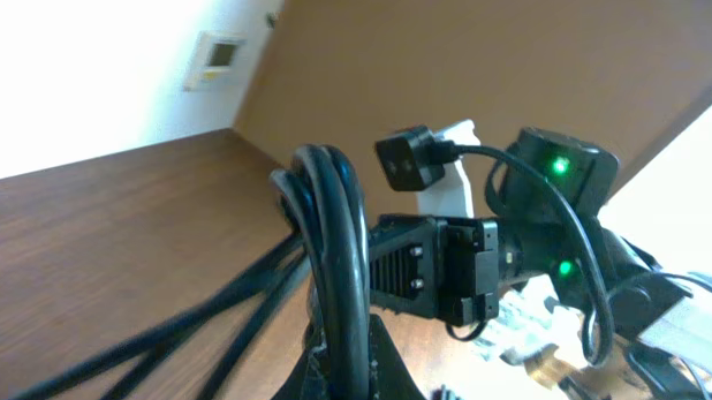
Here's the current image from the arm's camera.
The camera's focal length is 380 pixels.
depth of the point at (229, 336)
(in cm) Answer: roughly 53.4 centimetres
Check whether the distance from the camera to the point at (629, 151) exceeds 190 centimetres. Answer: no
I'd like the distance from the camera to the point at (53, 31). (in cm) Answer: roughly 48.6 centimetres
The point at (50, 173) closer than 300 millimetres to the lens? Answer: no
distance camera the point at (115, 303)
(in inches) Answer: roughly 19.2 inches
